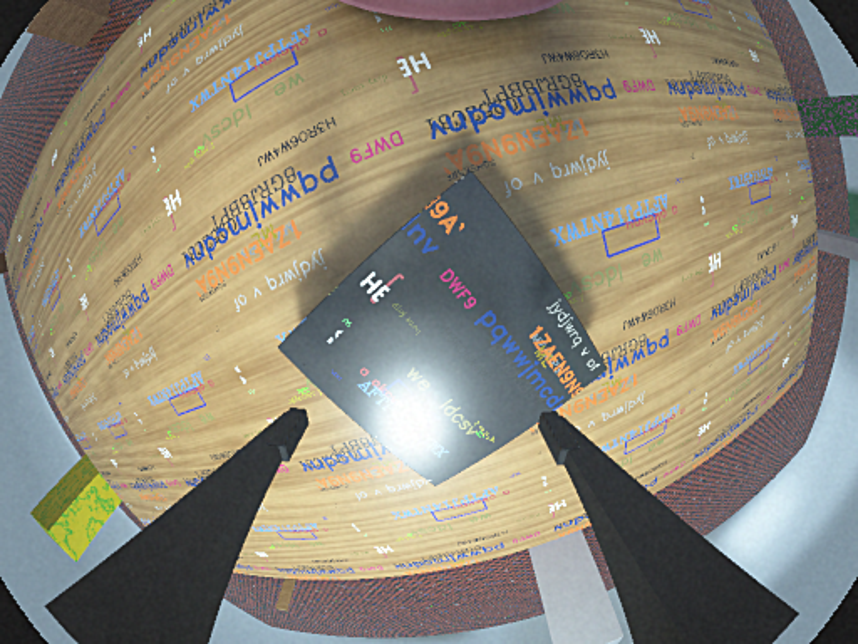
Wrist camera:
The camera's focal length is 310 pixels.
Question: Gripper needs to go left or right to reach the spot at 594,207?
Answer: right

Question: left or right of the gripper, the box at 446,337?
Answer: right

Question: The spot at 475,408 sideways from the fingers: how far, in cm?
Answer: right by 2.8 centimetres

Question: What's the lateral misalignment of the spot at 335,451 relative to the jaws, in cm?
Answer: left by 7.0 centimetres

